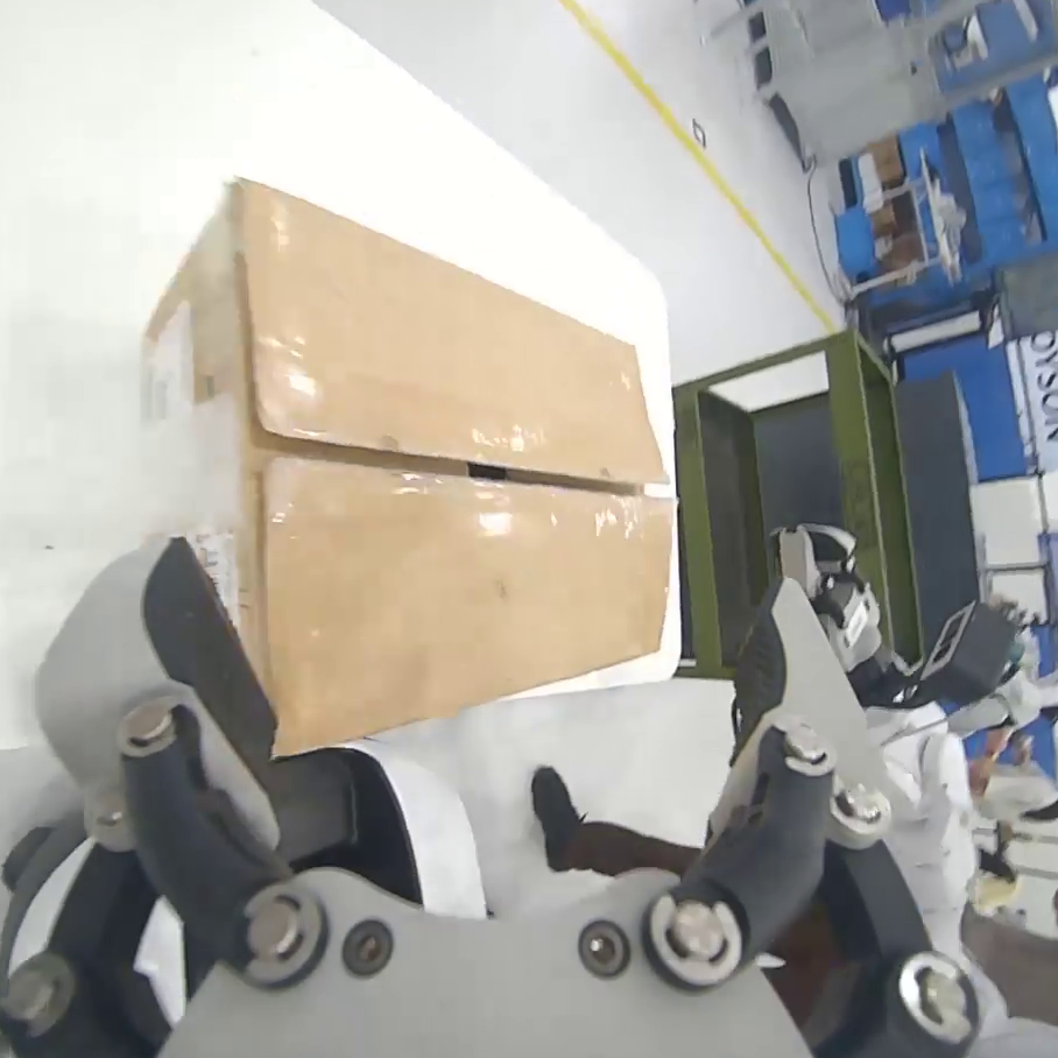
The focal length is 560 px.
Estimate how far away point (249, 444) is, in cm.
21.7
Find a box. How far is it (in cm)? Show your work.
Position in the image: (448, 535)
Opposite edges: (345, 219), (481, 702)
Size in the image = sqrt((481 - 345)^2 + (702 - 219)^2) = 502 px
Physical size: about 24.4 cm
Distance = focal length * physical size / size in the image = 560 * 24.4 / 502 = 27.2 cm
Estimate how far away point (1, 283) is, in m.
0.293
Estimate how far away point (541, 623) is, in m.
0.325
